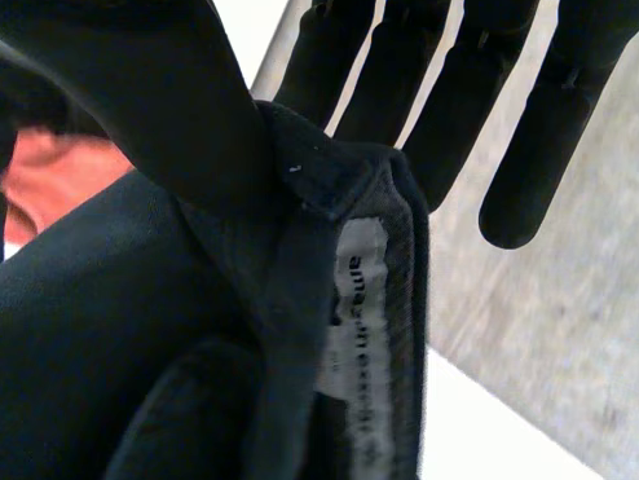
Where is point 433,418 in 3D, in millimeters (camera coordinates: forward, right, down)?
(568, 129, 200)

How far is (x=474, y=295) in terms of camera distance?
71.3 centimetres

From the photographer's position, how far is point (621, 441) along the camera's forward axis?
596mm

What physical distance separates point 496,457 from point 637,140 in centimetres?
41.3

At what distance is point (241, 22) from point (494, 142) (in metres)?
0.608

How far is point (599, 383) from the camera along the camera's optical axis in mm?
613

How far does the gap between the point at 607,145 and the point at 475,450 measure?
1.327 ft

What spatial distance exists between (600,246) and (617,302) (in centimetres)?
7.1

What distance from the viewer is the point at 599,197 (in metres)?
0.620

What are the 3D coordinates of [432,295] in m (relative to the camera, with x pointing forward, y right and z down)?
(0.750, 0.168, 0.082)

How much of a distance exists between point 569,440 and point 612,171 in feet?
1.131

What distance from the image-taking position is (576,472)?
0.595 meters

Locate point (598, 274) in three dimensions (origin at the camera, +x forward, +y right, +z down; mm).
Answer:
(618, 349, 44)

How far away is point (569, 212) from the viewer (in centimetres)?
64.1

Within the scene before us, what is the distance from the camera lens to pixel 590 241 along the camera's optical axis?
624 millimetres

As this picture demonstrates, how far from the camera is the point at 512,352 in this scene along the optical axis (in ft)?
2.222

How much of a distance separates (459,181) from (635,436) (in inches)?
15.42

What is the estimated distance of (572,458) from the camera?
2.032 feet
